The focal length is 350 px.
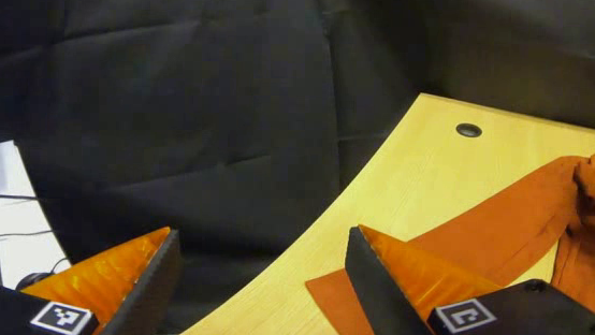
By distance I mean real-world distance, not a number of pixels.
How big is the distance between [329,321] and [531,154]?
46.9 cm

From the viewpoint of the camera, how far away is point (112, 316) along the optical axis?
8.3cm

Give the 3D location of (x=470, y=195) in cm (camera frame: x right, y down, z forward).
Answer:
(24.9, 5.8, 45.3)

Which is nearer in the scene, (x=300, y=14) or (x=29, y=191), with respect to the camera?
(x=29, y=191)

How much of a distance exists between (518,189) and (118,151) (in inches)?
27.05

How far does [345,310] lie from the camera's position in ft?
1.05

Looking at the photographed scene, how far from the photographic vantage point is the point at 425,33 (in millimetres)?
614

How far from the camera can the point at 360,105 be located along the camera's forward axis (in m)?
0.78

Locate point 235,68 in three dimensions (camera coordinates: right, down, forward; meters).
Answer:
(-0.118, -0.214, 0.623)

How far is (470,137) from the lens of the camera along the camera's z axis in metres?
0.57

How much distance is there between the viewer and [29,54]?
0.41 metres

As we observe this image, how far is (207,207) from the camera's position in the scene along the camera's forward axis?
0.76 metres

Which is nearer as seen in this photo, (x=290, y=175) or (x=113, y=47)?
(x=113, y=47)

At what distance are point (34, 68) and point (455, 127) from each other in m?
0.77

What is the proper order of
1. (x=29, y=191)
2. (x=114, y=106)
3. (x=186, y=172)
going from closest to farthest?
1. (x=29, y=191)
2. (x=114, y=106)
3. (x=186, y=172)

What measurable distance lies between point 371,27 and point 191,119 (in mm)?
435

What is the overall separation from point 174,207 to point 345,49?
543mm

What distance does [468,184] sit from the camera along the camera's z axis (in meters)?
0.47

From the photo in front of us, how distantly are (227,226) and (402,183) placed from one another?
468 mm

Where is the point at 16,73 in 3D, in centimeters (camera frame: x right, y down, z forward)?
(-47.3, -15.0, 41.6)

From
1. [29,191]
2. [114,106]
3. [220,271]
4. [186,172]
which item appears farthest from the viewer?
[220,271]

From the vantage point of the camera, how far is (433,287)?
10.4 centimetres
